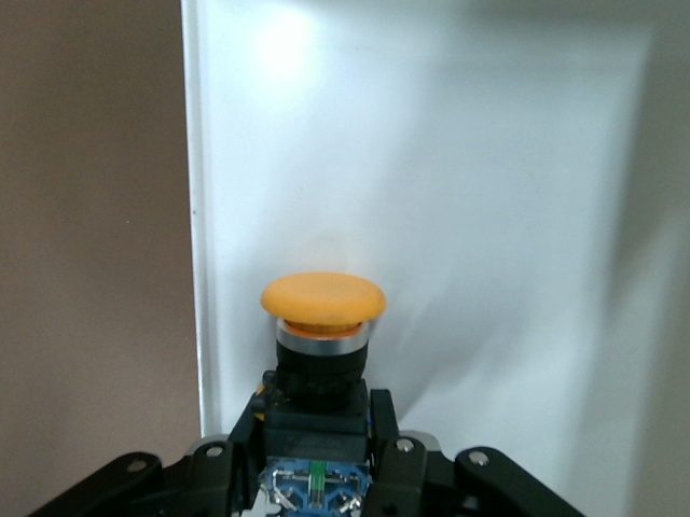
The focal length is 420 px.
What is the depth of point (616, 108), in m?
0.132
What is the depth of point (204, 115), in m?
0.134
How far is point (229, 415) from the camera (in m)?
0.160
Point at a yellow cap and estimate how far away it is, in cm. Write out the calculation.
Location: (317, 302)
Edge pixels: (261, 303), (385, 303)
Size in the image = 385 - 261 = 124 px
Actual size ≈ 3.6 cm
Depth = focal length × actual size / size in the image = 420 × 3.6 / 124 = 12.2 cm
